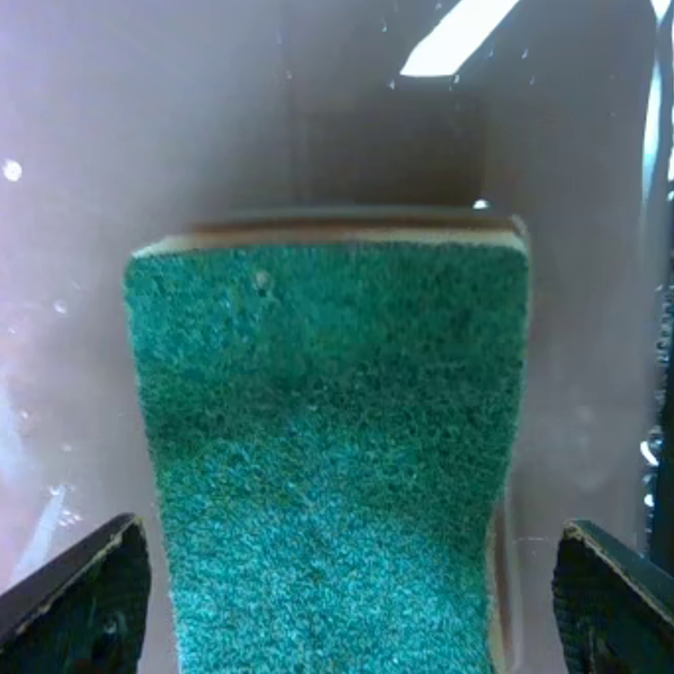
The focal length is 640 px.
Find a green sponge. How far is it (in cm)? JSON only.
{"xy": [330, 351], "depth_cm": 8.6}
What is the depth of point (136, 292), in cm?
8.7
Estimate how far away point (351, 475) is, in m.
0.091
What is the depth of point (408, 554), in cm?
9.3
